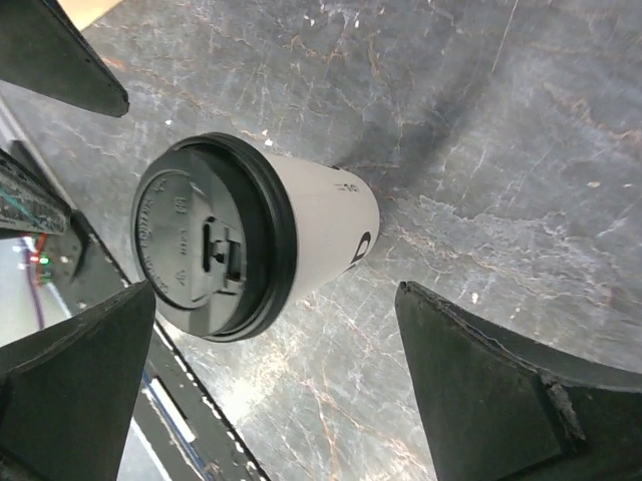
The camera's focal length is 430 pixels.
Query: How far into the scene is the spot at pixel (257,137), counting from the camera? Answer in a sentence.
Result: The range from the camera to the spot at pixel (257,137) is 0.300 m.
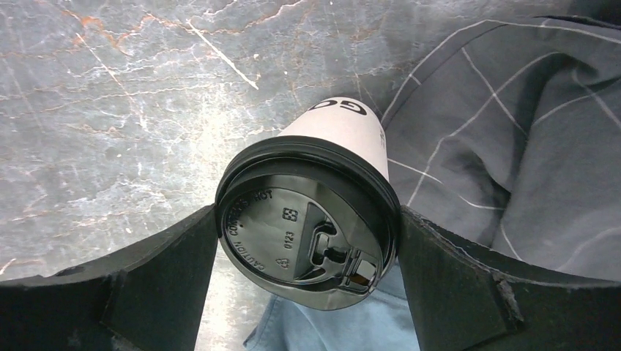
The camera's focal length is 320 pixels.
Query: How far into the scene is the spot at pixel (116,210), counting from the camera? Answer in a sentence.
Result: The range from the camera to the spot at pixel (116,210) is 0.293 m.
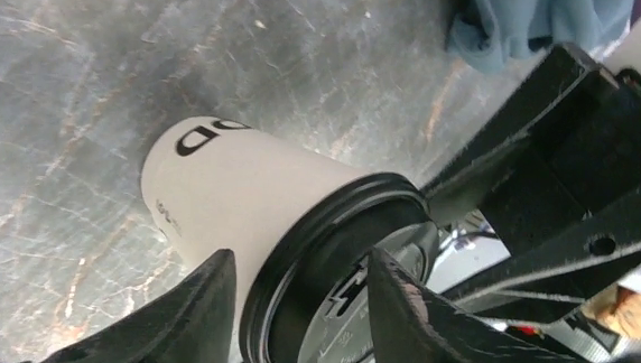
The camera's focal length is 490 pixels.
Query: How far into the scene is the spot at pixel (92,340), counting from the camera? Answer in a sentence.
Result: The range from the camera to the spot at pixel (92,340) is 0.080 m.
